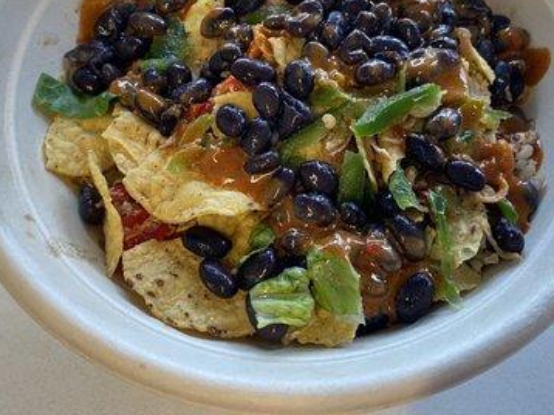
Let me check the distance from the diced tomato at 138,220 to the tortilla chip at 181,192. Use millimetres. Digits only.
16
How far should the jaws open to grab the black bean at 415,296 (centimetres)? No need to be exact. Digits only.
1
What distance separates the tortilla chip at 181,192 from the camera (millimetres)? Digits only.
322
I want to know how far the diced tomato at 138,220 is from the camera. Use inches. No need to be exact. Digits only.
13
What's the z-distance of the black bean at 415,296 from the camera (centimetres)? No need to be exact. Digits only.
31
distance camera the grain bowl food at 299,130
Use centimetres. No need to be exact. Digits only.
33
